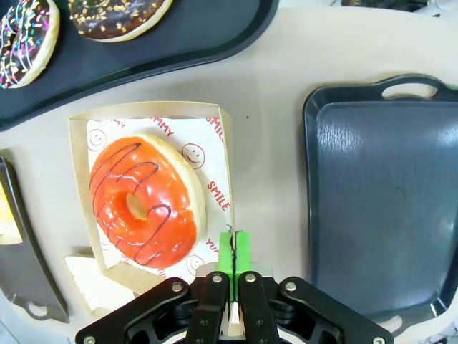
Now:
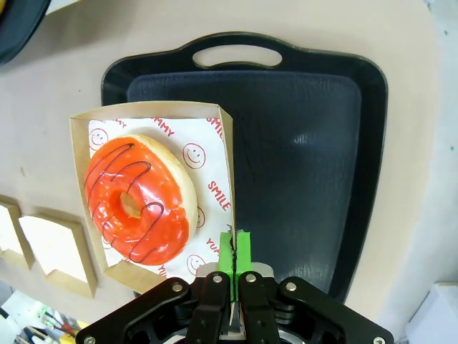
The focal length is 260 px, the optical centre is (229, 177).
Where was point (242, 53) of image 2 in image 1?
[408, 87]
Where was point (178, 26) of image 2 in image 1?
[356, 59]
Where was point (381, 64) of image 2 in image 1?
out of view
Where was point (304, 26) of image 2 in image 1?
[439, 66]
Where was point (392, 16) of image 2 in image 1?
out of view
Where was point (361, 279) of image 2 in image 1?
out of view
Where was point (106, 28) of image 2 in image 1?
[279, 51]
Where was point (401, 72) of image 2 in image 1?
out of view
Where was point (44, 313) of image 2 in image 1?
out of view
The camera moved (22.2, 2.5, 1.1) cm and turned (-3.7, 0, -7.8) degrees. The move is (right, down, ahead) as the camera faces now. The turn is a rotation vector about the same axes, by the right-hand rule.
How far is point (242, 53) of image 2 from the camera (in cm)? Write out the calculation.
Same point in image 1: (408, 87)
Lens distortion: too large to triangulate
Depth by eye ≈ 23.5 cm
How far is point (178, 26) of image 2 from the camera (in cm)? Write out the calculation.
Same point in image 1: (356, 59)
Lens distortion: too large to triangulate
Depth by eye ≈ 23.8 cm
